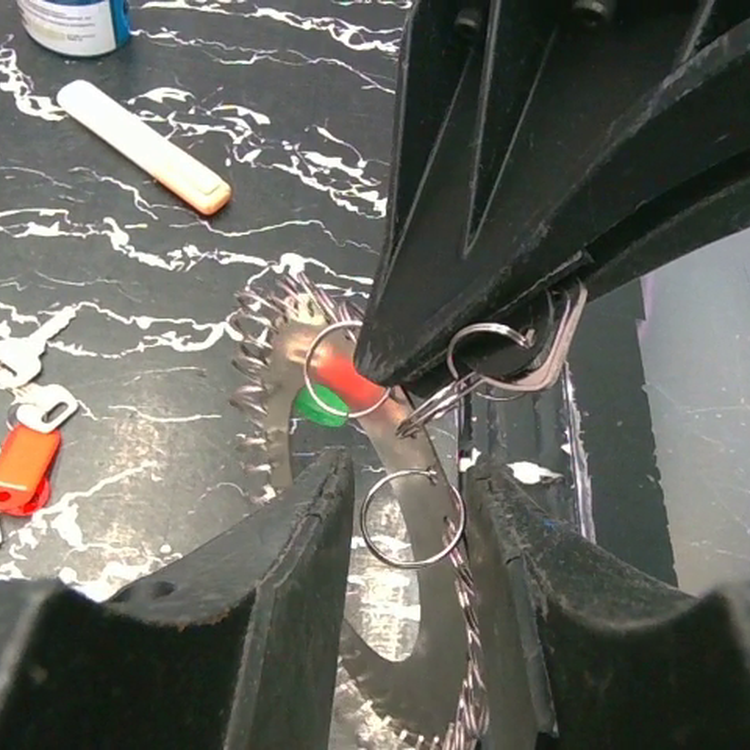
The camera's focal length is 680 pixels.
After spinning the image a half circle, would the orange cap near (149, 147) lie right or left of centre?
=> right
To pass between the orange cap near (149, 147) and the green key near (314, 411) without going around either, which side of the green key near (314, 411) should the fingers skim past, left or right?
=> left
